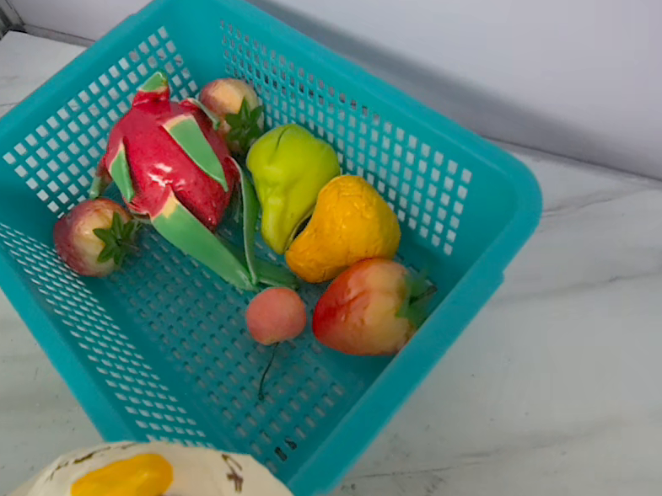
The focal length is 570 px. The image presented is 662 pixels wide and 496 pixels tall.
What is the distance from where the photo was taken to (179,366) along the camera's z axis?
1.353 feet

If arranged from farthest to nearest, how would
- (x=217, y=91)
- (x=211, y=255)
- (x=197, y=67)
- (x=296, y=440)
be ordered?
(x=197, y=67)
(x=217, y=91)
(x=211, y=255)
(x=296, y=440)

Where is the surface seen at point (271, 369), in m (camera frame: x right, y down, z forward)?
(-0.044, 0.079, 0.403)

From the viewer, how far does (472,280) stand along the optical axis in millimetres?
305

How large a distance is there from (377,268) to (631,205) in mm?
198

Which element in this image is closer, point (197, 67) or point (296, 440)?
point (296, 440)

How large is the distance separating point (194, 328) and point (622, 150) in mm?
347

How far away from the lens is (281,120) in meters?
0.47

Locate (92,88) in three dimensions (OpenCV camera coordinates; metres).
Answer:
(-0.196, -0.123, 0.443)

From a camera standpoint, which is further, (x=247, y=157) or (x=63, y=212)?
(x=63, y=212)

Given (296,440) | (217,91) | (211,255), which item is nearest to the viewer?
(296,440)

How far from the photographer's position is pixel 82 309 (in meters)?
0.39

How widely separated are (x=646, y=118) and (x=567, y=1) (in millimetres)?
106

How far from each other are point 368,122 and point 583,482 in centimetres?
24.7

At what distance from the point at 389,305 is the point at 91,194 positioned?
0.25 metres

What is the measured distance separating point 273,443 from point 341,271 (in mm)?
118

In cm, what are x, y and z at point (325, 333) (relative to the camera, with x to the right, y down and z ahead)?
(-0.5, 5.3, 38.8)

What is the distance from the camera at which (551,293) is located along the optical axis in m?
0.41

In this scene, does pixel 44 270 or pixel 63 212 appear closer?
pixel 44 270

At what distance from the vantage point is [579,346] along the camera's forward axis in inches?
15.33

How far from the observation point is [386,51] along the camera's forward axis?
0.46m

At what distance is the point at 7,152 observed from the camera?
0.42 m

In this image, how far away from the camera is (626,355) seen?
0.38 metres
